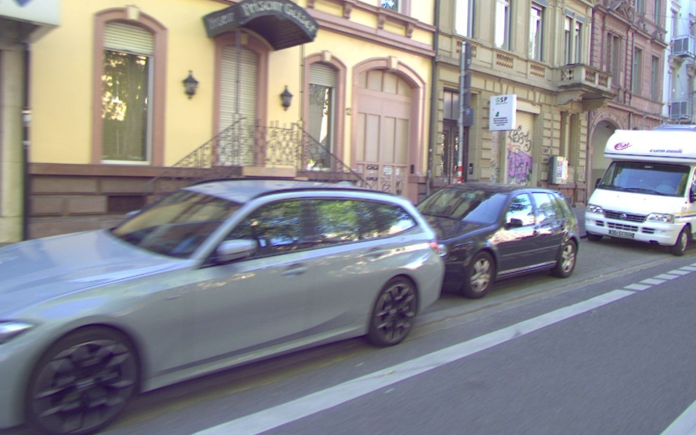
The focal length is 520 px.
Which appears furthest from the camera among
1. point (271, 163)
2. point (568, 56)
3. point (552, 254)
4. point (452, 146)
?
point (568, 56)

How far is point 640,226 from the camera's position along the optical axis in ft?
39.9

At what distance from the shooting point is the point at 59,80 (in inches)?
334

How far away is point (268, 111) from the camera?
11583mm

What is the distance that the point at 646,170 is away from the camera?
551 inches

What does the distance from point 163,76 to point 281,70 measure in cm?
293

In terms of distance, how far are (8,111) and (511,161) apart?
1615 cm

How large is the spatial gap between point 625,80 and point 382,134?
16.2m

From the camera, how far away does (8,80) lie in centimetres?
791

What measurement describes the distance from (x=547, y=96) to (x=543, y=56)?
4.92 ft

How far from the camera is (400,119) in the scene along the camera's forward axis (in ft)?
50.0

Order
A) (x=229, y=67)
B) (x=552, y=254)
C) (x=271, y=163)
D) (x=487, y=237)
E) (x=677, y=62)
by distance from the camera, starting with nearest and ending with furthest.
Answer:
(x=487, y=237) < (x=552, y=254) < (x=271, y=163) < (x=229, y=67) < (x=677, y=62)

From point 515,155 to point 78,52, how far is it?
15.3m

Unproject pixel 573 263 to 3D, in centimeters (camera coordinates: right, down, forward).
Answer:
(356, 69, 878)

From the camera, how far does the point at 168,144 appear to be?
10011 millimetres

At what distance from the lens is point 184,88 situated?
10.1 meters

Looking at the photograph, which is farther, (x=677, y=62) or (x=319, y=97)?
(x=677, y=62)

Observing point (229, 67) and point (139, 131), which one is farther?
point (229, 67)

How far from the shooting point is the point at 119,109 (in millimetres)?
9856

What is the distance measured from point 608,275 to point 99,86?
30.3 ft

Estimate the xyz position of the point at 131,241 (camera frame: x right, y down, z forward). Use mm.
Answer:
(-1600, 176, 3756)

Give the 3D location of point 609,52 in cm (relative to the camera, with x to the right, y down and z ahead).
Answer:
(1147, -703, 2386)

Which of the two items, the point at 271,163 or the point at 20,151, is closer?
the point at 20,151
